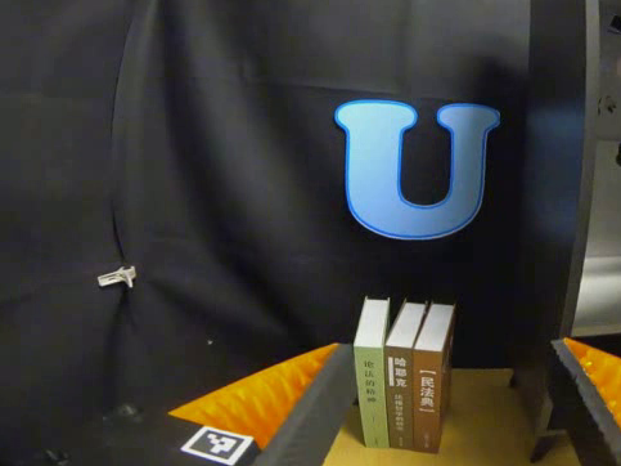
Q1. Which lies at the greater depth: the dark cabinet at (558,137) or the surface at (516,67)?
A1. surface at (516,67)

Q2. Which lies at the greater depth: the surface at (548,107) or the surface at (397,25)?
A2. surface at (397,25)

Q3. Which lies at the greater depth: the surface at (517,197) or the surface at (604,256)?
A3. surface at (517,197)

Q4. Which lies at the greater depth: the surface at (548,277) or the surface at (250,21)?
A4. surface at (250,21)

